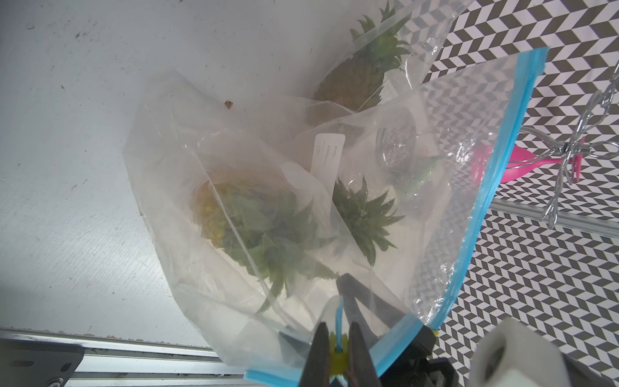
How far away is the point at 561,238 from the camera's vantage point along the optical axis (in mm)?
666

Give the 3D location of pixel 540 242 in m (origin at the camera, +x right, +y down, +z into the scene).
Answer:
(0.700, 0.115, 0.693)

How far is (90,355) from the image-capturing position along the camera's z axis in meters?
0.279

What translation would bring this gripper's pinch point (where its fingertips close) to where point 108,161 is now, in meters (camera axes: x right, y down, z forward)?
(-0.242, -0.095, 0.148)

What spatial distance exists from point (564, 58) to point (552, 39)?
4.2cm

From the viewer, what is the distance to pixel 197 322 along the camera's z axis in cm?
31.8

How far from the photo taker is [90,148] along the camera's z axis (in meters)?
0.232

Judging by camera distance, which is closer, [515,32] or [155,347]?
[155,347]

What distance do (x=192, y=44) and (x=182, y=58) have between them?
0.068 ft

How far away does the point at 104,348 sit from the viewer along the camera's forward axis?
0.939 ft

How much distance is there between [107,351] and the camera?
11.37 inches

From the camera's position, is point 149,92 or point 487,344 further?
point 149,92

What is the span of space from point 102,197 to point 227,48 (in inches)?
9.02

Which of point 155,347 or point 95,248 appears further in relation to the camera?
point 155,347

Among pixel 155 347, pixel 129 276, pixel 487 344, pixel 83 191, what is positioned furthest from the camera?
pixel 155 347

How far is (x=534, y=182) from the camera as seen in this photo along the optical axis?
2.105 feet

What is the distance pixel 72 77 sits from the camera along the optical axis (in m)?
0.212

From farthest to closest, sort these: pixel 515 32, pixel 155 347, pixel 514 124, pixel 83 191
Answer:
pixel 515 32, pixel 155 347, pixel 83 191, pixel 514 124

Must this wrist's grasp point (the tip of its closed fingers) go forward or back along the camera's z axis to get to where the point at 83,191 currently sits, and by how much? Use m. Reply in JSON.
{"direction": "forward", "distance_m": 0.142}

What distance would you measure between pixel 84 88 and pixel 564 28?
2.164 ft

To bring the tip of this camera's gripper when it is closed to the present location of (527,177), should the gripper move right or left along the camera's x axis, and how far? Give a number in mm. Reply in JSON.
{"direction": "right", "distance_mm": 610}

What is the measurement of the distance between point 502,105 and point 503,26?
39.4 cm

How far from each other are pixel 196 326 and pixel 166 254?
112mm

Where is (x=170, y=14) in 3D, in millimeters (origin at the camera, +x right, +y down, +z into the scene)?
(-172, -199, 244)

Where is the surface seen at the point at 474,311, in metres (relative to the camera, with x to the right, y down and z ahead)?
(0.505, 0.337, 0.722)

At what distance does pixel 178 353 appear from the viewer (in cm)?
35.1

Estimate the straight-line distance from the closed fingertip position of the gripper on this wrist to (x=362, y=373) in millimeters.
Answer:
34
